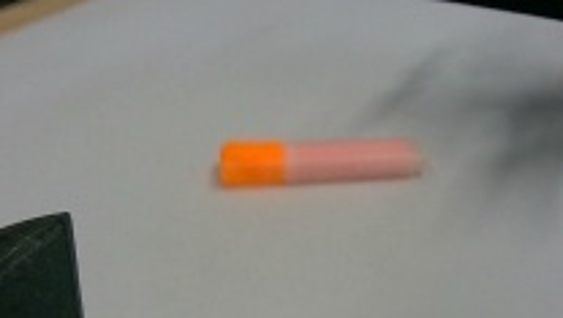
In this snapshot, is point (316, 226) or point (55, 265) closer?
point (55, 265)

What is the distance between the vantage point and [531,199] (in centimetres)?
32.2

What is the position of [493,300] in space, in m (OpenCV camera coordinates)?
(0.096, 0.064, 0.257)

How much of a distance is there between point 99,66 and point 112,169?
15.0 centimetres

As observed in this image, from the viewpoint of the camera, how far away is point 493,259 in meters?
0.279

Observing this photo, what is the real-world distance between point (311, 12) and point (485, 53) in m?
0.171

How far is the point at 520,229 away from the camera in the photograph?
30.0cm

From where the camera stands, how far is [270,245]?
11.34 inches

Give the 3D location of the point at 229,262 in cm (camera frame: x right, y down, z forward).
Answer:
(-2.4, 4.9, 27.8)

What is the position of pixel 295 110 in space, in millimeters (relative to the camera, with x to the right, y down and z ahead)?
(10, -32, 408)

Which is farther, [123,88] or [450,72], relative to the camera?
[450,72]

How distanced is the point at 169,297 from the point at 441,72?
30.2 centimetres

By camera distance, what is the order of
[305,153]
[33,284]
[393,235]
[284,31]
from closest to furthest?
[33,284]
[393,235]
[305,153]
[284,31]

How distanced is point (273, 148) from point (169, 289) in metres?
0.105

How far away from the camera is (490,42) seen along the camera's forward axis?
20.70 inches

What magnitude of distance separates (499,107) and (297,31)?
0.652 feet

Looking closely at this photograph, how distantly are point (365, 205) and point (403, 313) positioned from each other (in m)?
0.081

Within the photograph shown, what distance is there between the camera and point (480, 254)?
28.3 cm

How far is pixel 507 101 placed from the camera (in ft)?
1.399

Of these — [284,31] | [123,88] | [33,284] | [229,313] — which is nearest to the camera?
[33,284]

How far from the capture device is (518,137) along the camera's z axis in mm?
381

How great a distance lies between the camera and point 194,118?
399 mm
